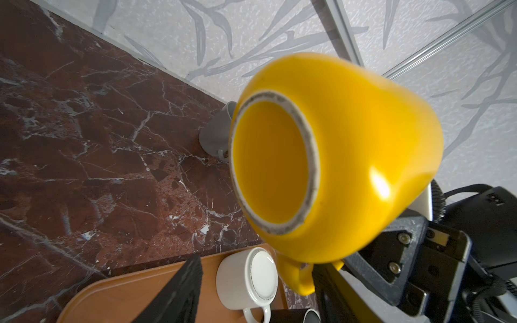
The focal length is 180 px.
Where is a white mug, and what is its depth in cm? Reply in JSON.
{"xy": [246, 278], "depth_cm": 28.4}
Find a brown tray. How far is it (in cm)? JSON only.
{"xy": [114, 299], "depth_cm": 22.3}
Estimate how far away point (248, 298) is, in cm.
27.9
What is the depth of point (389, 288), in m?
0.131
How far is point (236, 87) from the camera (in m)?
0.615
